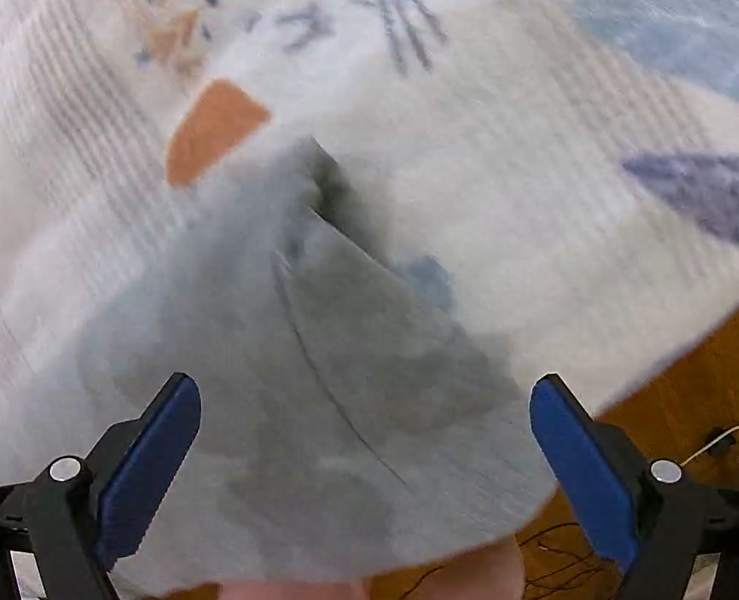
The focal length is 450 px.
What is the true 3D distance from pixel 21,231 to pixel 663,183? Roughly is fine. 401mm.
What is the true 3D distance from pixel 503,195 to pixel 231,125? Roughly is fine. 140mm.
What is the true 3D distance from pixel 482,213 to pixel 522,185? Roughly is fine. 24mm.
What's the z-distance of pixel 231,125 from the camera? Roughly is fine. 209mm.
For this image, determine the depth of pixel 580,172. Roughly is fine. 188mm.
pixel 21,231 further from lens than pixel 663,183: Yes.
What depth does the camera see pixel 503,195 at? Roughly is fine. 198mm.
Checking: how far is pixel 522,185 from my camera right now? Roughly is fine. 195mm.
